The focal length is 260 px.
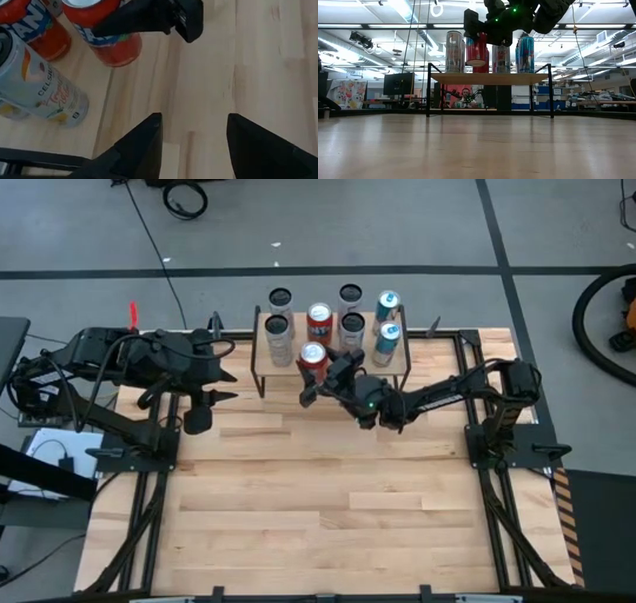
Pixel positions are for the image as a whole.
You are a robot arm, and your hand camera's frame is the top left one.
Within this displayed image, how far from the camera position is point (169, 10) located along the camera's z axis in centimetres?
25.0

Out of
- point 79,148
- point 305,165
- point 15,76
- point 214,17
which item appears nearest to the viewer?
point 305,165

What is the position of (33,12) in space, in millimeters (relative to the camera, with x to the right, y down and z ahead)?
(-154, -95, 322)

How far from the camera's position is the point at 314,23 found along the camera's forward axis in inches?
20.06

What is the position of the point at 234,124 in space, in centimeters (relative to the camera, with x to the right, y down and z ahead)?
(2.8, 1.3, 9.5)

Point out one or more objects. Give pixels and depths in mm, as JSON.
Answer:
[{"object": "red can", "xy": [102, 15], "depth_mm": 254}]

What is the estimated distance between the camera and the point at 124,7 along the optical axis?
0.252 meters

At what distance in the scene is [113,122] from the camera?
19.93 inches

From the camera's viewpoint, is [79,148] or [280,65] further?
[280,65]

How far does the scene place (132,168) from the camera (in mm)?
62

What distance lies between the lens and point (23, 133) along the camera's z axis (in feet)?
1.197

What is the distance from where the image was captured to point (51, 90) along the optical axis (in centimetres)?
28.1

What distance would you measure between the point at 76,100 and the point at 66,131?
5.2 centimetres

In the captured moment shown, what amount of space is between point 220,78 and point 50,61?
30.2cm

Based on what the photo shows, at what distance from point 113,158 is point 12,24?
12.25 inches

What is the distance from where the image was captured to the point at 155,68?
0.536 meters

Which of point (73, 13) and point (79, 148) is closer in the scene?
point (73, 13)

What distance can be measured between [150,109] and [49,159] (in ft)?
0.748
